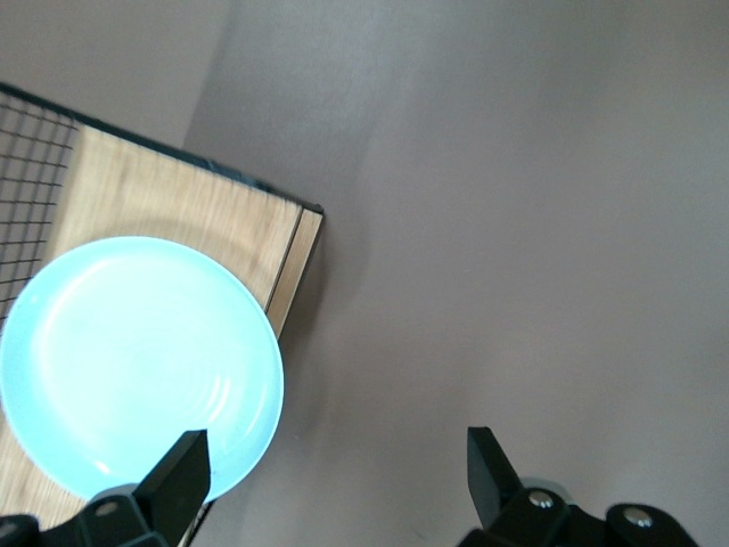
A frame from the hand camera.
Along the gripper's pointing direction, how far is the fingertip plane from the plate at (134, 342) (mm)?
134 mm.
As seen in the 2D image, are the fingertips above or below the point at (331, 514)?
Above.
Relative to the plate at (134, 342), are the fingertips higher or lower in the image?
Lower.
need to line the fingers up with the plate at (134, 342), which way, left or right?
Left.
